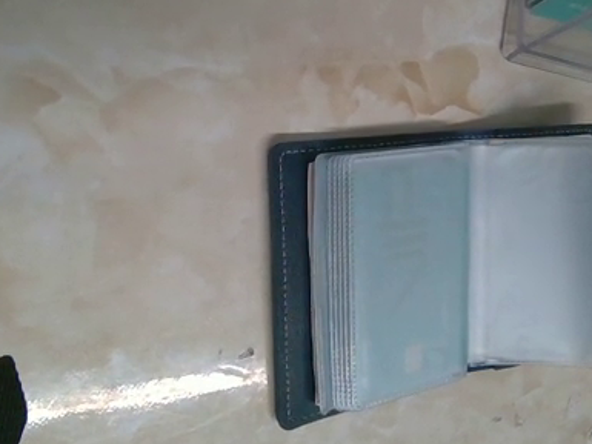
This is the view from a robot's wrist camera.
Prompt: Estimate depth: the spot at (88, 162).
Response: About 17.9 centimetres.

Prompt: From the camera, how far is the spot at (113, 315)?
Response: About 19.2 centimetres.

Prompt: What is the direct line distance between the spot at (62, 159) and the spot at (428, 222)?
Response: About 13.0 centimetres.

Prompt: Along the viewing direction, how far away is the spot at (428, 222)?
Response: About 22.9 centimetres.

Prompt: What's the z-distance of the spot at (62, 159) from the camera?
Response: About 17.6 centimetres.

